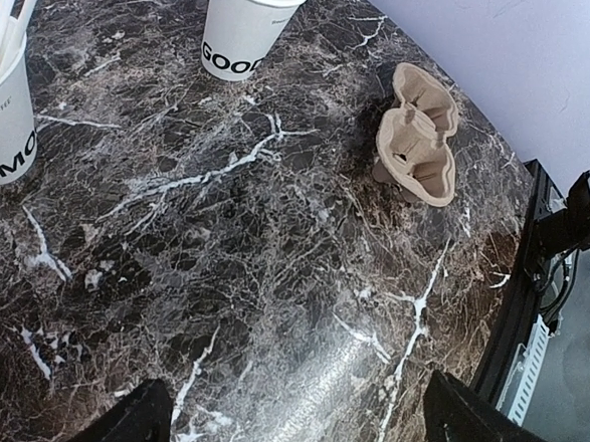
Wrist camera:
Is it the case that the surface at (395, 320) is closer to the camera than the surface at (327, 69)? Reply YES or NO. YES
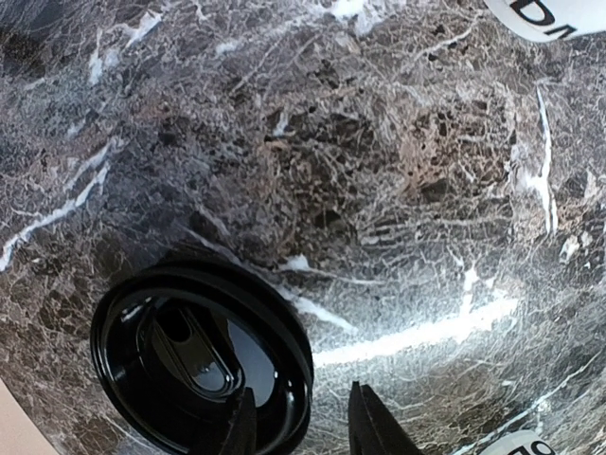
Is it the case that the surface at (490, 433) is closer to the camera than the surface at (394, 44)? Reply YES or NO. NO
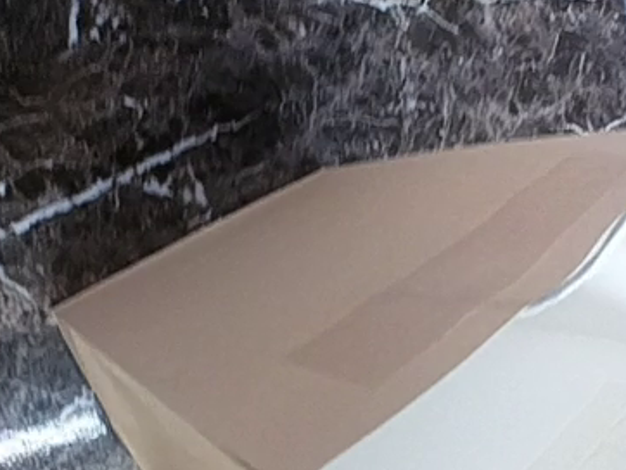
Is it the case that the surface at (594, 151) is closer to the camera than the surface at (362, 88)? Reply YES or NO. YES
